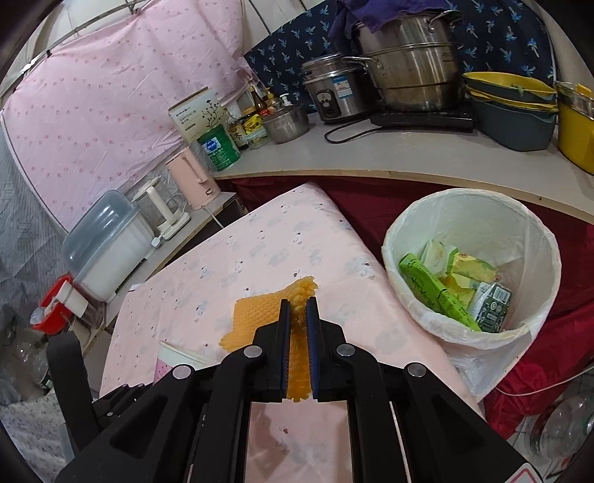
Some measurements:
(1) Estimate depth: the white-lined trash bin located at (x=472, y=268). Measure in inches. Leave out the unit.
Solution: 10.7
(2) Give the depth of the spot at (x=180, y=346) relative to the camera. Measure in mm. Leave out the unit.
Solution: 327
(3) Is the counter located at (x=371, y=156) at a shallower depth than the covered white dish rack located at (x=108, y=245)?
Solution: yes
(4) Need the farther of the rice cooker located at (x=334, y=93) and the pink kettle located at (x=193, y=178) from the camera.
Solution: pink kettle
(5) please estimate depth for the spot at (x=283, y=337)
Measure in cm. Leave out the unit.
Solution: 8.9
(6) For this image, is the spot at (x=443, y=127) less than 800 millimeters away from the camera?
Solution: yes
